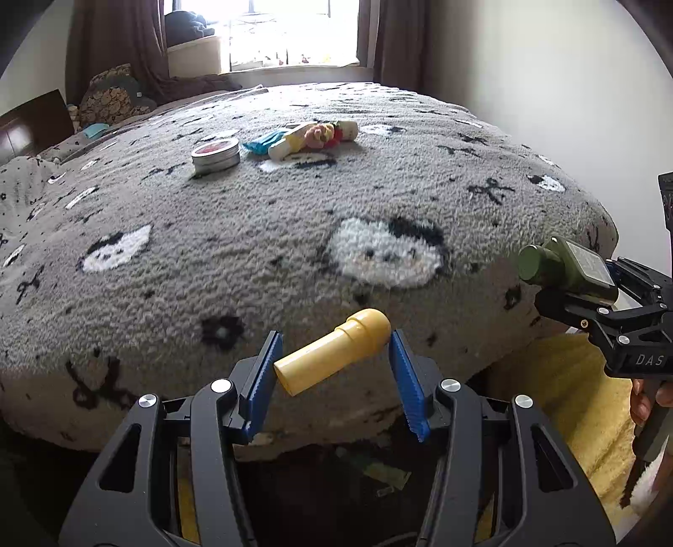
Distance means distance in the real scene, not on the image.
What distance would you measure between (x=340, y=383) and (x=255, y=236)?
0.13 m

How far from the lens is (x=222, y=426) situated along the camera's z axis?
5.6 cm

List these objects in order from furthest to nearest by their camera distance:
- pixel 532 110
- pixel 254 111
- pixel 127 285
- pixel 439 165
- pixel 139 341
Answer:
1. pixel 532 110
2. pixel 254 111
3. pixel 439 165
4. pixel 127 285
5. pixel 139 341

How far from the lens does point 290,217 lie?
0.21 meters

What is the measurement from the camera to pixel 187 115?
25.04 inches

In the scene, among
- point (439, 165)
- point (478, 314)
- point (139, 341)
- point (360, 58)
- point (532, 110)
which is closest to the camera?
point (139, 341)

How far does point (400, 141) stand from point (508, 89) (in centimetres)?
134.9

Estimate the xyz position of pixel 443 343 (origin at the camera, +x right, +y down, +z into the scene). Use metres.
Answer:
(0.084, 0.058, 0.188)

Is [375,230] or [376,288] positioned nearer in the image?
[376,288]

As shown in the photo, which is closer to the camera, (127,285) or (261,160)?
(127,285)

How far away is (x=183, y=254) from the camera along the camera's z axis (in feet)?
0.59

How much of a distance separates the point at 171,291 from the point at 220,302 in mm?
43

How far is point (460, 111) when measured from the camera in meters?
0.69

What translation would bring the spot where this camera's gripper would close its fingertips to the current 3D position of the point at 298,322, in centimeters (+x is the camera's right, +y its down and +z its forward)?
(-2.4, -0.2, 2.7)

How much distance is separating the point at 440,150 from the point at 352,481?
0.62 meters

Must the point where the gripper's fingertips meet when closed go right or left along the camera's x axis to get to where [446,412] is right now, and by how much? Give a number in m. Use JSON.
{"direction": "right", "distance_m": 0.033}

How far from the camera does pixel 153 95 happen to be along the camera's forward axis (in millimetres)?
1020

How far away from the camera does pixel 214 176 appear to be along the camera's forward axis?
272mm

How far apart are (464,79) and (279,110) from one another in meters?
1.51

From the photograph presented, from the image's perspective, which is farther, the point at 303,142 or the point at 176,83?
the point at 176,83

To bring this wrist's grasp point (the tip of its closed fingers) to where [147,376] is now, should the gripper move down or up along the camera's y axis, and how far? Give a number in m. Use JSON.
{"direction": "down", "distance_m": 0.037}

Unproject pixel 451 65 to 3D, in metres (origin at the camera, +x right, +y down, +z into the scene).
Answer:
(0.809, -1.451, 1.270)

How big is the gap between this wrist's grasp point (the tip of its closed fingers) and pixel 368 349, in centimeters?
2.5

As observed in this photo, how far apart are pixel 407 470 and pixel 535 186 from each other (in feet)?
1.88

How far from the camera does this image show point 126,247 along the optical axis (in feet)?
0.60

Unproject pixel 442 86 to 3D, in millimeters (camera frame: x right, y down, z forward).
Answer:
(776, -1360, 1434)

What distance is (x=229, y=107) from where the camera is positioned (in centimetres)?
63.4
